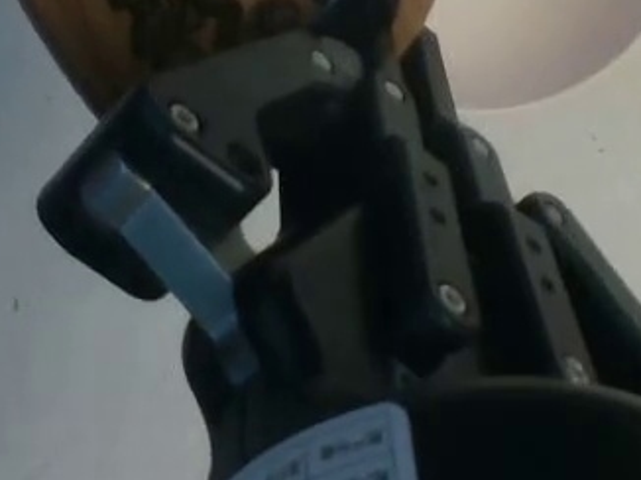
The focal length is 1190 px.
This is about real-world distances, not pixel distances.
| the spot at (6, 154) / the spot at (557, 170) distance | 8 inches. |
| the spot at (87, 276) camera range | 18 inches. |
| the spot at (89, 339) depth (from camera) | 19 inches. |
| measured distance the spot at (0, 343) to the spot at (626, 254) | 10 inches. |
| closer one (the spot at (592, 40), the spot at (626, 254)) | The spot at (592, 40). |
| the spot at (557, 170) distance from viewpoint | 19 inches. |
